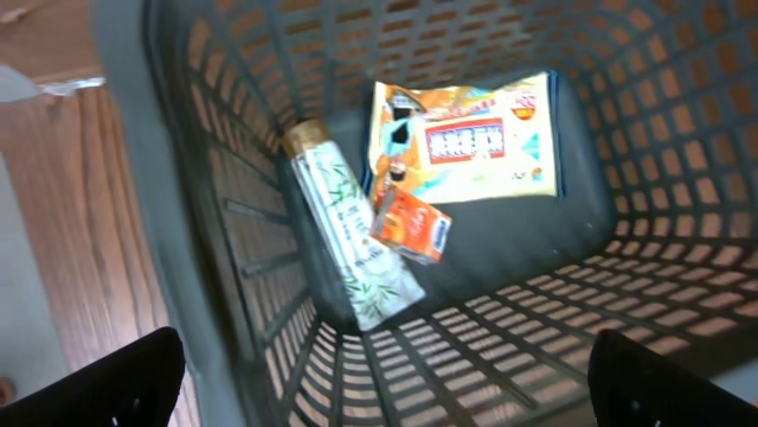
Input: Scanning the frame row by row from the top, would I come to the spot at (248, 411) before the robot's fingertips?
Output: no
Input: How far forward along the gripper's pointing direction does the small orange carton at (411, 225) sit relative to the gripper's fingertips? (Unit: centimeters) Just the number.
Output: 26.1
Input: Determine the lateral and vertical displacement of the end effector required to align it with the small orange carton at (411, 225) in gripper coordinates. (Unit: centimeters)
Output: 3.0 right, 10.3 down
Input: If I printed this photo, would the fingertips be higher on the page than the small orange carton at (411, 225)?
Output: no
